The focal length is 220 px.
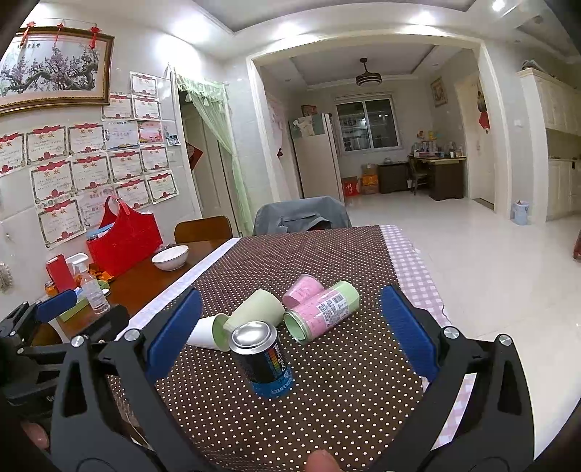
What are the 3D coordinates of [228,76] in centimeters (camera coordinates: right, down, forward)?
(-77.9, -184.8, 227.3)

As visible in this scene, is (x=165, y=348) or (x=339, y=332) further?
(x=339, y=332)

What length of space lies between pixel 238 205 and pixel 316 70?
296.7cm

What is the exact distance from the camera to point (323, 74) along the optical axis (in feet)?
12.14

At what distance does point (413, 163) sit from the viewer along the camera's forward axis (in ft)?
13.26

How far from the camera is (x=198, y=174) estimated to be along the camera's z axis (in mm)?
2492

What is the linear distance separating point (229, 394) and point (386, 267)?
45.5 cm

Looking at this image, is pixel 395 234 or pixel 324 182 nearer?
pixel 395 234

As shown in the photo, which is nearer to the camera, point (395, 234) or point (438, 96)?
point (395, 234)

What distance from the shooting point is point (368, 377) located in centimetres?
25.4

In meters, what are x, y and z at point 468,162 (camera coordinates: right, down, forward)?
(3.037, -1.057, 2.846)

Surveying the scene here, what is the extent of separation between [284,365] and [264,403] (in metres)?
0.07

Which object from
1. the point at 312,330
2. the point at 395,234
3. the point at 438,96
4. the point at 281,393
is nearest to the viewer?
the point at 281,393

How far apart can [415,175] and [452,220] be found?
180.7 centimetres

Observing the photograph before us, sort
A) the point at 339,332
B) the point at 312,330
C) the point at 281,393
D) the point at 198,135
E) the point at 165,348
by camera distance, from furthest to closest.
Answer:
the point at 198,135 → the point at 339,332 → the point at 312,330 → the point at 281,393 → the point at 165,348

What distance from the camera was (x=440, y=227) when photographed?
7.690 ft

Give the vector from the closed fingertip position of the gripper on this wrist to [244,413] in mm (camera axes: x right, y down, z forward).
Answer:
(-66, 225, 94)

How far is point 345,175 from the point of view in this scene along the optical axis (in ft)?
16.49

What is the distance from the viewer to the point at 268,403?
23.9 cm

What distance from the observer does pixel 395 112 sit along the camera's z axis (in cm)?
423.4

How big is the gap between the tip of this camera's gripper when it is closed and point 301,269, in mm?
505

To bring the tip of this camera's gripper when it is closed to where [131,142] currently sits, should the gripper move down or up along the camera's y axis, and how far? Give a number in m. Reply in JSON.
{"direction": "up", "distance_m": 0.568}

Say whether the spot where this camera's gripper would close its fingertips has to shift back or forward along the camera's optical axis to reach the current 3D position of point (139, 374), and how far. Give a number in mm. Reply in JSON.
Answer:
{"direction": "back", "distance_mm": 84}

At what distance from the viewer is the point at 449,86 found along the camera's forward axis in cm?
273.2

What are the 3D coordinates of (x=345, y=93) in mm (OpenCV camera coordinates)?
(1233, -2969, 4380)

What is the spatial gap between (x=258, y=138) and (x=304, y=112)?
75.95 inches

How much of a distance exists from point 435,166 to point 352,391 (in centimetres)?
398.8
